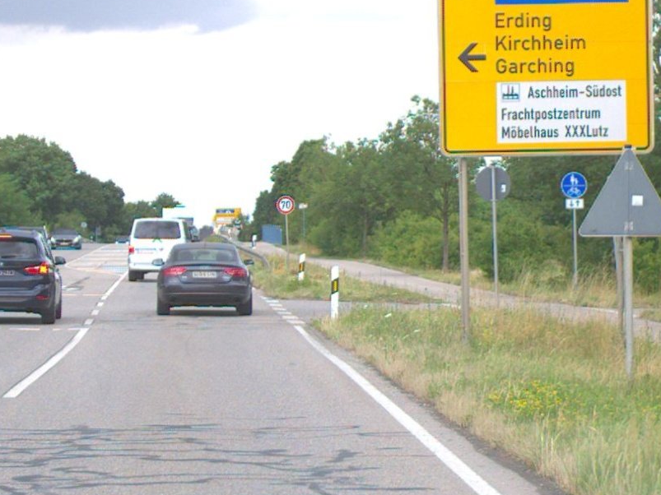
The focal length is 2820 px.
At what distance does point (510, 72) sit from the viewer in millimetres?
34496

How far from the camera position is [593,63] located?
34492 millimetres

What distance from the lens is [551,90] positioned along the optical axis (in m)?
34.5

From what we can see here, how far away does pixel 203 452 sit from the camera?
19.4m

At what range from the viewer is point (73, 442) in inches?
802

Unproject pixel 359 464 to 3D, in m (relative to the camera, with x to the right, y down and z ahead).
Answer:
(0.18, 1.40, 18.32)

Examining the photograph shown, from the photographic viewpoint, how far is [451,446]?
65.0ft

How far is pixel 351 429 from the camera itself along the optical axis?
21614 mm

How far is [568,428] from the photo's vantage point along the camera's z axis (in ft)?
60.5

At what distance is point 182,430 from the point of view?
21555 mm

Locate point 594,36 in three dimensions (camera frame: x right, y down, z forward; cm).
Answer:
(321, -255, 3447)

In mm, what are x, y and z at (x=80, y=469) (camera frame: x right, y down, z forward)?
(-1605, 1420, 18030)

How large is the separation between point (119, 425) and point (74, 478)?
15.5 ft
